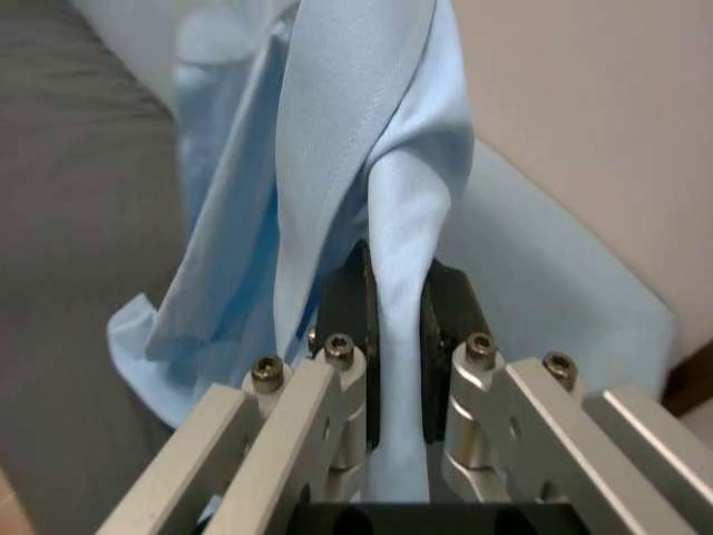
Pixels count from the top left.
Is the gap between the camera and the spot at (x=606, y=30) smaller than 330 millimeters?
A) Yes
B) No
B
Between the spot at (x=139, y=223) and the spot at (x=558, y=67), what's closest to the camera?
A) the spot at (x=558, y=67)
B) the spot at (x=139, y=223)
A
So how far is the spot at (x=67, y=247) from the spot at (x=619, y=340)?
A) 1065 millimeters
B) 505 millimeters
A
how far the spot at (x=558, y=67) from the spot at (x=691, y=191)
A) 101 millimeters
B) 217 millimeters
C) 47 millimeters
B
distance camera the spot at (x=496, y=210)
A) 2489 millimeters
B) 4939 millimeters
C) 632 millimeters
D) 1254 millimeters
C
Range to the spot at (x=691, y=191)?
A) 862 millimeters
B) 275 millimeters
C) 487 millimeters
C
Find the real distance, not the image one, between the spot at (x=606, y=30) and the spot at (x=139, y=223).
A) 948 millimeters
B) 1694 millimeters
A
